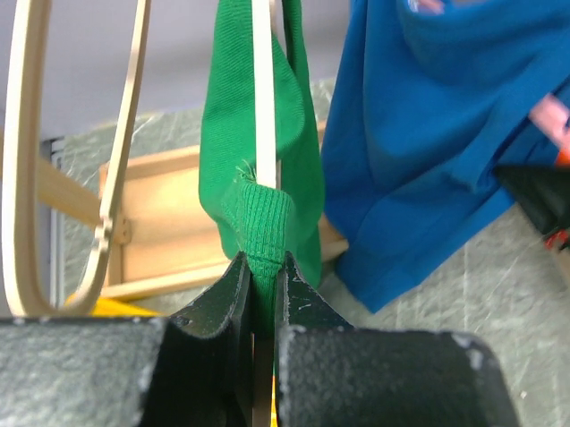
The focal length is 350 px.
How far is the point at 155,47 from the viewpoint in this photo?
1.929 feet

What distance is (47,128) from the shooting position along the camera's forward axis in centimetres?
69.9

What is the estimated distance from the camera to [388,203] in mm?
478

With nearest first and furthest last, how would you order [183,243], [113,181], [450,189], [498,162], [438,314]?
[113,181] → [498,162] → [450,189] → [438,314] → [183,243]

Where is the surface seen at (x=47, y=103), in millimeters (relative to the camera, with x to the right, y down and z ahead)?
(-441, -205, 644)

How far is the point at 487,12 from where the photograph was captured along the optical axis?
212 mm

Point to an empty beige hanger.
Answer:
[26, 159]

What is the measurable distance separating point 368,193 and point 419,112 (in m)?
0.205

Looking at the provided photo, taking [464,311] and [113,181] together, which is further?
[464,311]

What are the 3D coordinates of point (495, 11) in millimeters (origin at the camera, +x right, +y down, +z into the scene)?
(127, -122, 210)

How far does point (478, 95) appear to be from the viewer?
27.8 cm

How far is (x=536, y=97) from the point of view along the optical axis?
0.775ft

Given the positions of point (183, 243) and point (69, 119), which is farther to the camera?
point (69, 119)

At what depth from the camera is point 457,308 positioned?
55.6 centimetres

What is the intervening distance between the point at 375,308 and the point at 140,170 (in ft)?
1.552

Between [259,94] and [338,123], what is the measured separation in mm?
356

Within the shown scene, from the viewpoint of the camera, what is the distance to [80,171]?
0.678m

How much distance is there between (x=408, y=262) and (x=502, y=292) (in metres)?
0.209
